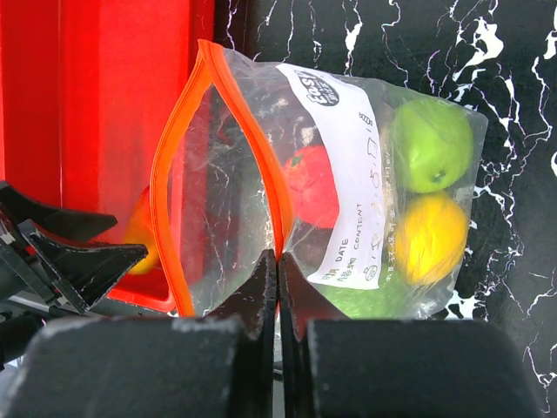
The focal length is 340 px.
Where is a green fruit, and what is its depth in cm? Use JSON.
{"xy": [432, 137], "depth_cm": 27.5}
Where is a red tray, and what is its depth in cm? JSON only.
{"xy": [96, 70], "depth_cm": 47.3}
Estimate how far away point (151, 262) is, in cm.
40.4
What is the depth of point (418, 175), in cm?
27.8
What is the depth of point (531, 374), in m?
0.32
